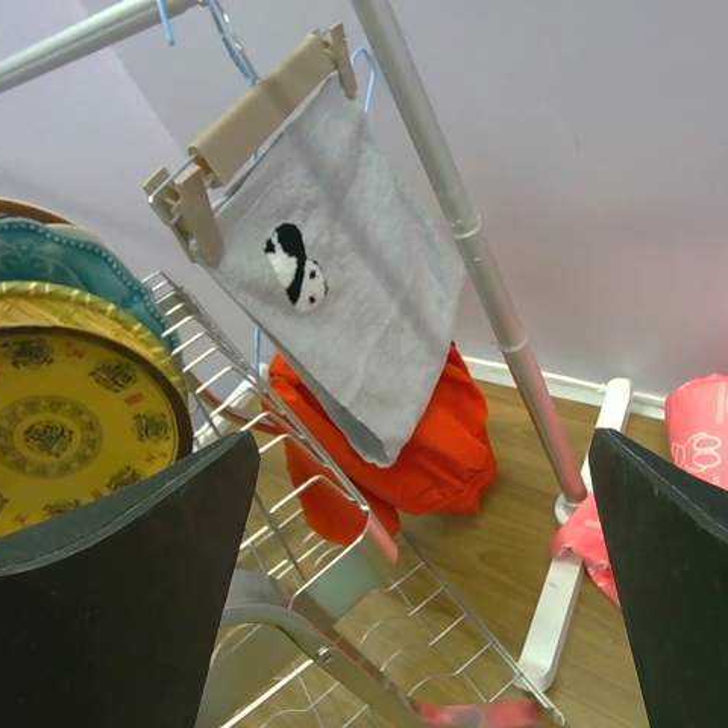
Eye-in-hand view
Q1. How far is the pale aqua plate @ (12, 249) beyond where the jaws currently end, along the gripper axis? Report lengths in meters. Roughly is fine. Reply in plain English.
A1. 0.21 m from the fingertips.

Q2. How far is the yellow patterned plate @ (67, 417) beyond where the jaws currently end, along the gripper axis? Report lengths in meters. Roughly is fine. Reply in plain English.
A2. 0.13 m from the fingertips.

Q3. How far is the orange cloth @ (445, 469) beyond where the jaws currently end, along the gripper axis? Report lengths in meters. Roughly is fine. Reply in plain English.
A3. 0.22 m from the fingertips.

Q4. What left-right shift would put the TCP in line with the pale aqua plate @ (12, 249)? Report lengths in meters. Roughly is fine. Reply in plain English.
A4. Roughly 0.26 m left.

Q5. sideways move needed to align with the yellow patterned plate @ (67, 417)? Report lengths in meters. Roughly is fine. Reply in plain English.
A5. Something like 0.22 m left.

Q6. how far sideways is the orange cloth from the tool tip
Report lengths in meters. Roughly is fine. Reply in plain English.
A6. 0.01 m right or so.

